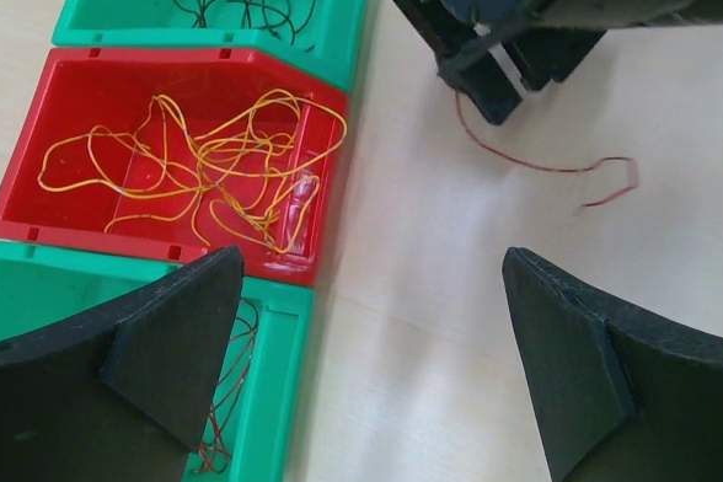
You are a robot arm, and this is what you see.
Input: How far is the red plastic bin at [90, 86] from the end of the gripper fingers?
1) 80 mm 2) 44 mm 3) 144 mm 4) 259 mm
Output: 4)
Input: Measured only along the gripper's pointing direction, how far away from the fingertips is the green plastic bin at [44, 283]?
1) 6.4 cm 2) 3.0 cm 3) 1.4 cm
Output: 1)
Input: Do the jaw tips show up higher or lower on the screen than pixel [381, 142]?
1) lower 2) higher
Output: 1)
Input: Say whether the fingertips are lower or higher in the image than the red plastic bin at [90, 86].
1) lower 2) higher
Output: 1)
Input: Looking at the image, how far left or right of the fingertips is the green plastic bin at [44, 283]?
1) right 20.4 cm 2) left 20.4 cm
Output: 2)
